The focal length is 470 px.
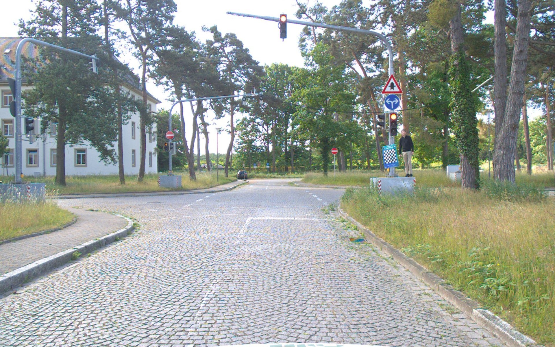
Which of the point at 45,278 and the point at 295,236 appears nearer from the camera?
the point at 45,278

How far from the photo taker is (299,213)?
1633 centimetres

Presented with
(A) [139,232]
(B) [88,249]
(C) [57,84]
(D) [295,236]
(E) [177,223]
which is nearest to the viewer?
(B) [88,249]

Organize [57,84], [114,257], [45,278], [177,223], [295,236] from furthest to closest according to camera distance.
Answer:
[57,84] → [177,223] → [295,236] → [114,257] → [45,278]

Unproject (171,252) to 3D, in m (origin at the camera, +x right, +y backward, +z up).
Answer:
(-2.08, -8.79, -1.47)

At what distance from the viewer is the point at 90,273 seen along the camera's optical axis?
731 centimetres

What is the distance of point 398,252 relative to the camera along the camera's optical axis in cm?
865

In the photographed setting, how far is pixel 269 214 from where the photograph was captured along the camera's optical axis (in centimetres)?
1584

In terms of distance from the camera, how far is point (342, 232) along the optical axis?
39.1ft

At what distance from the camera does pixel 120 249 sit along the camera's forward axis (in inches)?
380

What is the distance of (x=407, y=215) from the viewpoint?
11555mm

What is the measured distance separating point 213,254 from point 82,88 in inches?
1099

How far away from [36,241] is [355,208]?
369 inches

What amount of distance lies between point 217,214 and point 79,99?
21.7 m

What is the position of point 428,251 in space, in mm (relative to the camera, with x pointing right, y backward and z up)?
(2446, -7790, -1288)

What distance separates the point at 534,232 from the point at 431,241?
2.13 meters

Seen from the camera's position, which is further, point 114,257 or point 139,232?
point 139,232

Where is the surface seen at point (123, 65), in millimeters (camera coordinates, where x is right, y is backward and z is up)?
(-12083, -35499, 7625)

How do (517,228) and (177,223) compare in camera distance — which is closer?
(517,228)

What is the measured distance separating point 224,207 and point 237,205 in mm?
710

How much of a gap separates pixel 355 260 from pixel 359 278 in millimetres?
1284

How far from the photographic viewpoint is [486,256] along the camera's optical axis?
6273mm

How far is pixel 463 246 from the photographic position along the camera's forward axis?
7076 millimetres
